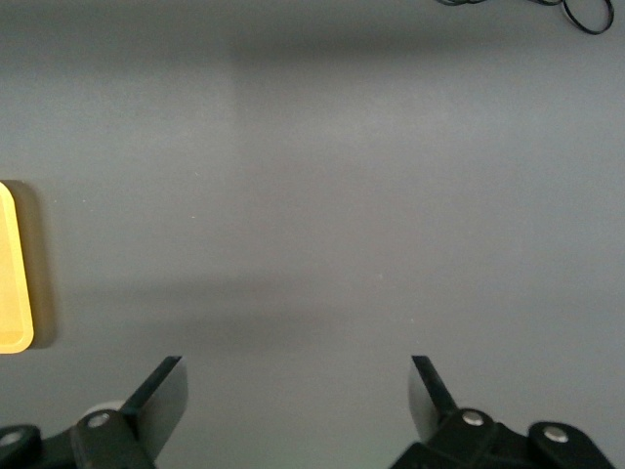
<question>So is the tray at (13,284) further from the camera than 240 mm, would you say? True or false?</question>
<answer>true</answer>
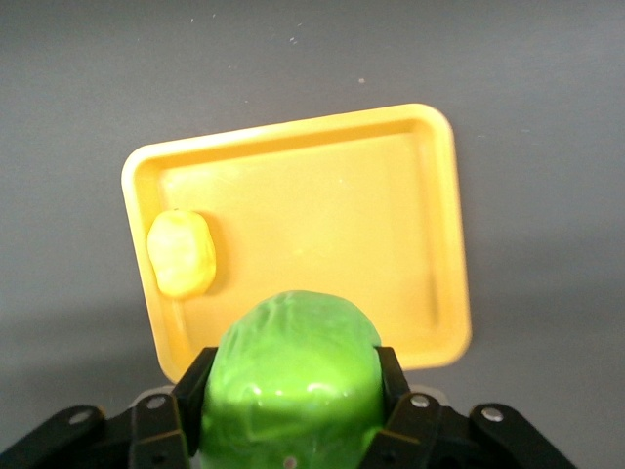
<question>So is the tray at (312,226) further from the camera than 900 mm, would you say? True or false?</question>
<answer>false</answer>
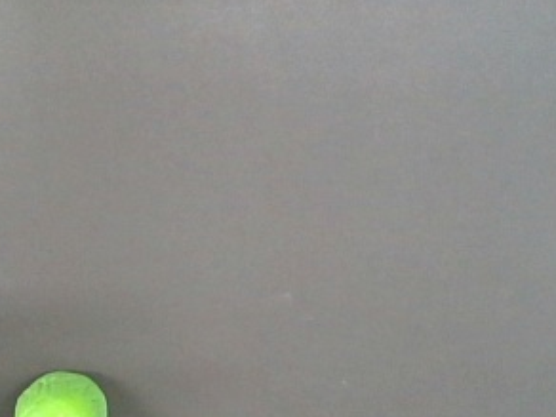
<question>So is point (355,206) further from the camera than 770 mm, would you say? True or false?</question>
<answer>false</answer>
